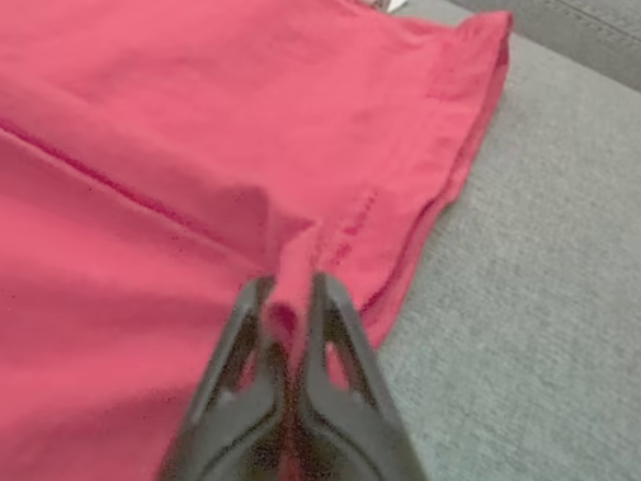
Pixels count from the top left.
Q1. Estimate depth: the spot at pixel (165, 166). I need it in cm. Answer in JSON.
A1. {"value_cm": 16.1}

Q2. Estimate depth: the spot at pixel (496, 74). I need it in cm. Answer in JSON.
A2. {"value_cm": 24.4}

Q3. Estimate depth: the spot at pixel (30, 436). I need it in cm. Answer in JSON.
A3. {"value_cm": 12.1}

